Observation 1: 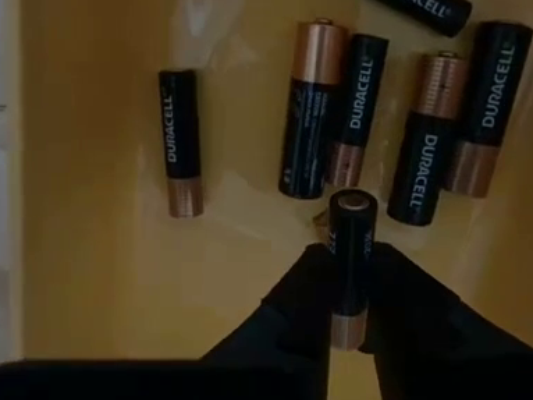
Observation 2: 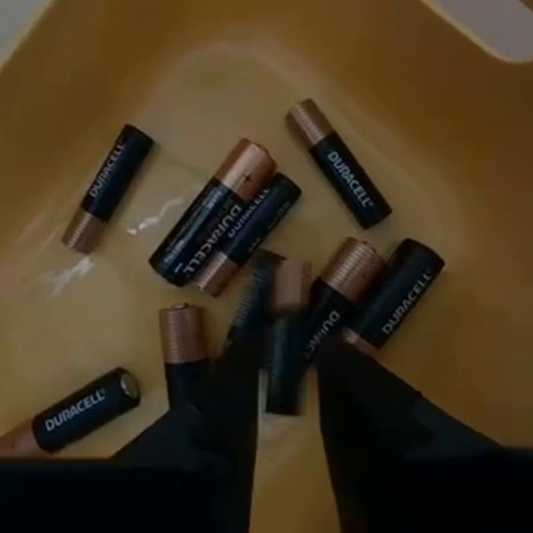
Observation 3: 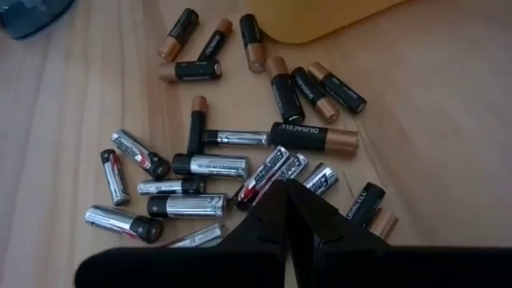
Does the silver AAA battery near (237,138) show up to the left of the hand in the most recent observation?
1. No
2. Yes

2

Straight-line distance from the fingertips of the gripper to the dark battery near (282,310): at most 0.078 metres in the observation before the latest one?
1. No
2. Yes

2

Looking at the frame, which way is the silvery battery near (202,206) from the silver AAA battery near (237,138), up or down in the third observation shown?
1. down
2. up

1

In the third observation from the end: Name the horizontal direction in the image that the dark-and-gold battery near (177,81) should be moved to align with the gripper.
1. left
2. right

2

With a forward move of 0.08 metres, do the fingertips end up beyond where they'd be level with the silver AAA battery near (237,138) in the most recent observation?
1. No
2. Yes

2

